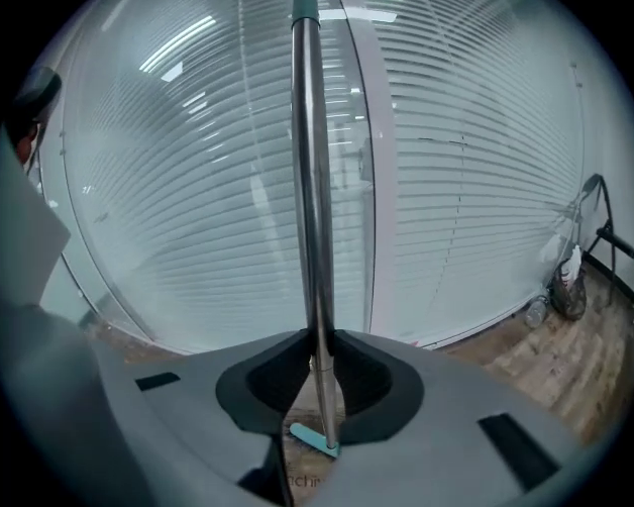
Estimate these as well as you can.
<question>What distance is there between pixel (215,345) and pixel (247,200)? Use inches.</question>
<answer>The distance is about 17.5 inches.</answer>
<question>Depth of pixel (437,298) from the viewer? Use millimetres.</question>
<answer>276 millimetres, roughly.</answer>
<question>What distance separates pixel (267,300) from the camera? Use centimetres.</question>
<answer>That's 28.1 centimetres.</answer>
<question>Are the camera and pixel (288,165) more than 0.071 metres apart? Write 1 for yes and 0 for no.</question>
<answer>1</answer>
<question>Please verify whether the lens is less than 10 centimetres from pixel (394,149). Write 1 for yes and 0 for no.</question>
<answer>0</answer>
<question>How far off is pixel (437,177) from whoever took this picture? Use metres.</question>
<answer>Estimated at 0.169 metres.</answer>
